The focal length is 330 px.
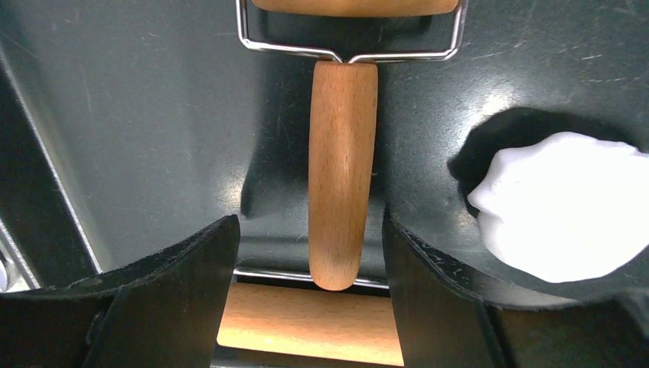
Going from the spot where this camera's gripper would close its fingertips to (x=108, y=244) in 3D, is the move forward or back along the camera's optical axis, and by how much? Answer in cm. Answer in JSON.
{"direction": "forward", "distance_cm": 2.5}

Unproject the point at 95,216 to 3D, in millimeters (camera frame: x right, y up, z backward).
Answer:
(-116, -16, -167)

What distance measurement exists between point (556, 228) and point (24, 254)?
22.9cm

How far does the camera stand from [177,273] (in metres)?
0.086

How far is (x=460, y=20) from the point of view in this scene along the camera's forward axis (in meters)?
0.109

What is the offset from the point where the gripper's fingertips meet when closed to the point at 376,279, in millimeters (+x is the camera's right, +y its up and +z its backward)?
(33, -30, -19)

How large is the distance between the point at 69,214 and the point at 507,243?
20.5 centimetres

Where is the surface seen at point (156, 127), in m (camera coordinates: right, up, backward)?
(-0.072, 0.025, -0.141)

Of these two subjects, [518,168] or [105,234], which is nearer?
[518,168]

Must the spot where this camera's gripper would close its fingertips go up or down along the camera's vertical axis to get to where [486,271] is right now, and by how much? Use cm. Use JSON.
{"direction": "down", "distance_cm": 2.4}

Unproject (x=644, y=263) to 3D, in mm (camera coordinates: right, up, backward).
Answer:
(147, -35, -150)

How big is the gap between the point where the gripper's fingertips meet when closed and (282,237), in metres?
0.020

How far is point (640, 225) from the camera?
11.6 centimetres

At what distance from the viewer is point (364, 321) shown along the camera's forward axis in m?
0.151

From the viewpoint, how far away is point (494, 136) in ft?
0.424

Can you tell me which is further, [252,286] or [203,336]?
[252,286]

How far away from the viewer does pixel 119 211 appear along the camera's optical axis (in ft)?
0.536

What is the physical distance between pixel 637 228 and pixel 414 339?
9.3 cm

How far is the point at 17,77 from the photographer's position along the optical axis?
0.444 ft

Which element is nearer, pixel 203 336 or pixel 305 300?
pixel 203 336

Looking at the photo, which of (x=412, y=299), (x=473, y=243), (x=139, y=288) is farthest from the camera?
(x=473, y=243)

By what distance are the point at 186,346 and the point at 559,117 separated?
0.150 metres

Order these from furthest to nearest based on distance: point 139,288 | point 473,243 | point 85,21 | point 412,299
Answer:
point 473,243
point 85,21
point 412,299
point 139,288

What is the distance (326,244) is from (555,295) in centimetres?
12.4

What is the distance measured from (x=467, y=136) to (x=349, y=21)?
0.206 feet

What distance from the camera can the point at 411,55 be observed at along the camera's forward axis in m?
0.112

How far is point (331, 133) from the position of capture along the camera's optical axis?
11.1 centimetres
